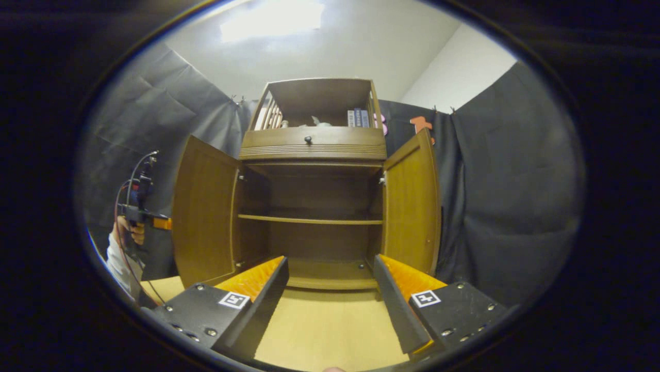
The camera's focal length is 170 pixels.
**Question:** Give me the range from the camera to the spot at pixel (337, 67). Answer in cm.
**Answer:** Approx. 132.2 centimeters

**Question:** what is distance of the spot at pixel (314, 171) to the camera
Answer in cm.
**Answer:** Approx. 60.5 centimeters

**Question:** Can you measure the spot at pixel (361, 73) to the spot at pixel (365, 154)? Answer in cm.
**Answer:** Approx. 168.1 centimeters

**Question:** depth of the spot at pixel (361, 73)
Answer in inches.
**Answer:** Approx. 55.3 inches

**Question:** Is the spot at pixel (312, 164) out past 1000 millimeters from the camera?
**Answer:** No

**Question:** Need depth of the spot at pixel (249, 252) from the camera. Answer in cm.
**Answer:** Approx. 51.6 centimeters

